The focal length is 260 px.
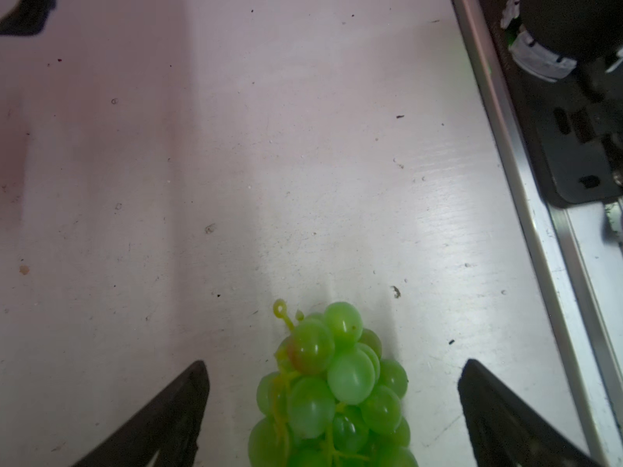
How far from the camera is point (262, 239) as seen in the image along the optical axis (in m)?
0.164

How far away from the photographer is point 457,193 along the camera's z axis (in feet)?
0.483

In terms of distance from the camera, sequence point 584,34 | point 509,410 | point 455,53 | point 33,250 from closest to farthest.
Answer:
point 509,410, point 584,34, point 455,53, point 33,250

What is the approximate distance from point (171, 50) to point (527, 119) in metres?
0.244

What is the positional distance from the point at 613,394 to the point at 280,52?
265 mm

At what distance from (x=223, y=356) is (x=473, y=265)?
151 mm

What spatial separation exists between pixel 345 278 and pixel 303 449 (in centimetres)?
7.6

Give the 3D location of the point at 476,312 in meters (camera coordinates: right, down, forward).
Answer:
(0.090, 0.040, 0.136)

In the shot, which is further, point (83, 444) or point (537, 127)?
point (83, 444)

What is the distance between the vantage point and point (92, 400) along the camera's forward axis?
0.167 metres

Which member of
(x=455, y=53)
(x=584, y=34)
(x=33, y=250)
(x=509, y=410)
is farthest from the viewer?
(x=33, y=250)

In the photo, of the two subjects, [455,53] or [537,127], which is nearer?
[537,127]

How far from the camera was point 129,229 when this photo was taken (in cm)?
18.1

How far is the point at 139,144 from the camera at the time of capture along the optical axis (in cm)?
19.0

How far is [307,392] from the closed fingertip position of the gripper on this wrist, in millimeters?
10

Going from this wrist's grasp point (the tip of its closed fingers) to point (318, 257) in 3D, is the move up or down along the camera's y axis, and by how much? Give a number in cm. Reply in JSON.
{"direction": "up", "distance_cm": 3.7}

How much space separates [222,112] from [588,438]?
0.878 ft

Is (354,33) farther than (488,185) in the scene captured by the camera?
Yes

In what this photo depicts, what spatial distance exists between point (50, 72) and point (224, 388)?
257mm

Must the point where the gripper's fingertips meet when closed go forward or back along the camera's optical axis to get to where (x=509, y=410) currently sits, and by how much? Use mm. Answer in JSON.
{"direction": "back", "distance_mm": 27}

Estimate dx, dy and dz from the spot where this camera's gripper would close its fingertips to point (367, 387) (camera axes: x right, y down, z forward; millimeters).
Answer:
(15, 4, 2)

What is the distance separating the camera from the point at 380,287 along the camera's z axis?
0.482ft

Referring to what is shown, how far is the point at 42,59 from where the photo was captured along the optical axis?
0.219m

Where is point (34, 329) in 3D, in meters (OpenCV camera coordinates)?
(-0.176, 0.057, 0.181)

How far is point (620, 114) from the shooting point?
0.416 feet

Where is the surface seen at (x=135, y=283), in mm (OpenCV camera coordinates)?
(-110, 29, 174)

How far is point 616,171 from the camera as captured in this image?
0.416ft
